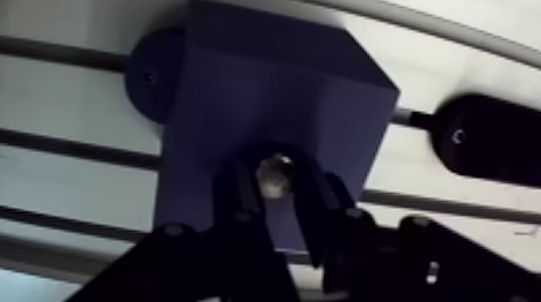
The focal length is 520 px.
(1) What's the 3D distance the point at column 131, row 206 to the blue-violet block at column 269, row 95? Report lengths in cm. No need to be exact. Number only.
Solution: 13
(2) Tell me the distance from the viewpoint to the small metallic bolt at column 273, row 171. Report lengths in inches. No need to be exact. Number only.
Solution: 7
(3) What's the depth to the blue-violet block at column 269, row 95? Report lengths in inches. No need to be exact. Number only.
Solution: 7
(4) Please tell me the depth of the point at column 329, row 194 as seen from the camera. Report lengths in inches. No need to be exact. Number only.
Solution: 6
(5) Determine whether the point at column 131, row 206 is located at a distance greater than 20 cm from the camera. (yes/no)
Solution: yes
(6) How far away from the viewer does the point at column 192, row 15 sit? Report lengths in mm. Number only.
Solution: 198
